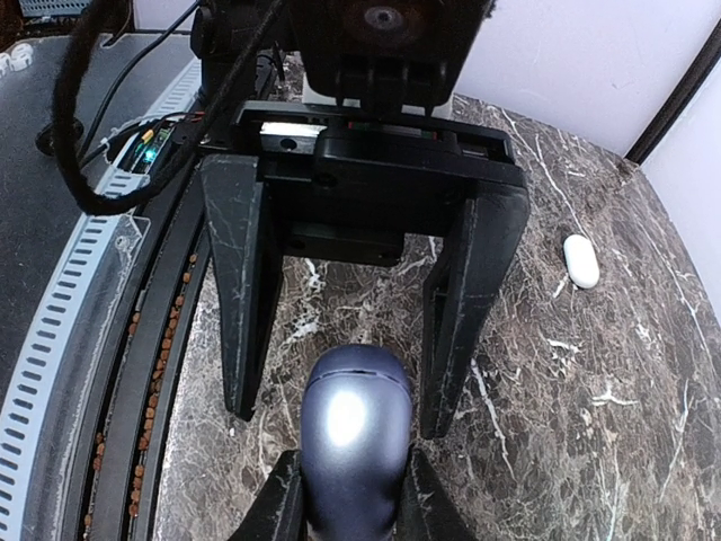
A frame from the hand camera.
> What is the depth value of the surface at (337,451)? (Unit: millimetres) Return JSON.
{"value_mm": 74}
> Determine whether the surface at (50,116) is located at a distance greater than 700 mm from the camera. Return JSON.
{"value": false}
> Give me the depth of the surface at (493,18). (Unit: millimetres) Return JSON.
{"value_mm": 485}
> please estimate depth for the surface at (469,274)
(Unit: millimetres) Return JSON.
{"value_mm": 108}
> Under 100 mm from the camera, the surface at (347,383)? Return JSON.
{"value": true}
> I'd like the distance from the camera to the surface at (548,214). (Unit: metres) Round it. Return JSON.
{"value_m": 0.42}
